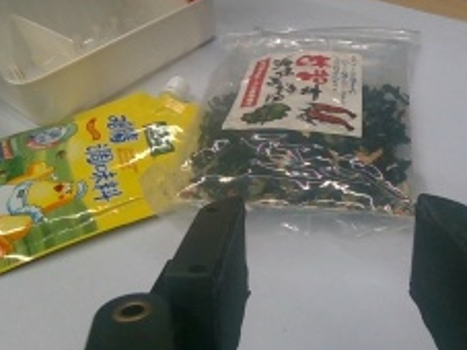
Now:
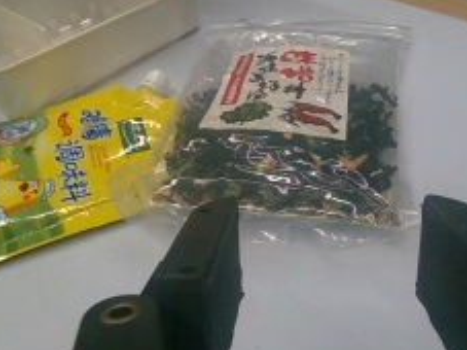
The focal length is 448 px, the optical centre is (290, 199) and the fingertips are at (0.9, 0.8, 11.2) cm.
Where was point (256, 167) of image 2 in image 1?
[277, 164]
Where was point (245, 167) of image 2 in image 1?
[267, 164]
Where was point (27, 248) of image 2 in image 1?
[64, 244]
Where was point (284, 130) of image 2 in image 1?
[303, 129]
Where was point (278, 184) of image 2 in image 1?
[299, 179]
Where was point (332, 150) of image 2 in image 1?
[349, 146]
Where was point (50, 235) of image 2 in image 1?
[85, 232]
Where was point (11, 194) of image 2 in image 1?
[47, 195]
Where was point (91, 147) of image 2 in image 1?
[119, 149]
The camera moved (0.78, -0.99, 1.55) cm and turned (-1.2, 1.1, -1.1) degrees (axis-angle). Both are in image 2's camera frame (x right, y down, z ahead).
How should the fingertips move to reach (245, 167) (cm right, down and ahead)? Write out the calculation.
Match in image 1: (267, 164)
Lens distortion: small
With the camera's turn undone = (267, 164) rotated by (1.2, -1.1, 1.1) degrees = (259, 154)
Disparity in x = 259 - 245 = 14 px
Pixels from centre = 259 - 290 = -31 px
Depth = (focal length * move right - pixels from centre * move ahead) / disparity = (448 * 0.78 - (-31) * 1.55) / 14 = (349.44 - (-48.05)) / 14 = 397.49 / 14 = 28.4 cm
Right of the camera = (x - centre x) * depth / focal length = (245 - 290) * 28.4 / 448 = -2.9 cm
Down from the camera = (y - centre y) * depth / focal length = (167 - 199) * 28.4 / 448 = -2.0 cm
Offset = (right, down, depth) - fingertips = (-2.9, -2.0, 28.4) - (0.9, 0.8, 11.2) = (-3.8, -2.8, 17.2) cm
Would closing now pinch that exact spot? no
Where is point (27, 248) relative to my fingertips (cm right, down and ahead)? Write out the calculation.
Match in image 1: (64, 244)
Lens distortion: small
With the camera's turn undone = (64, 244) rotated by (1.2, -1.1, 1.1) degrees = (53, 230)
Disparity in x = 53 - 27 = 26 px
Pixels from centre = 53 - 290 = -237 px
Depth = (focal length * move right - pixels from centre * move ahead) / disparity = (448 * 0.78 - (-237) * 1.55) / 26 = (349.44 - (-367.35)) / 26 = 716.79 / 26 = 27.6 cm
Right of the camera ~ -16.4 cm
Down from the camera ~ 3.0 cm
Offset = (right, down, depth) - fingertips = (-16.4, 3.0, 27.6) - (0.9, 0.8, 11.2) = (-17.3, 2.2, 16.4) cm
Would closing now pinch that exact spot? no
